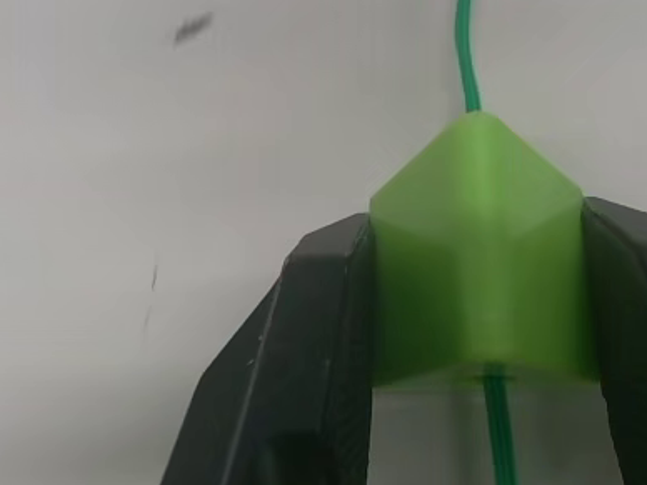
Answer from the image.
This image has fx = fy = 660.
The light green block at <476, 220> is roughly 2.8 centimeters across.
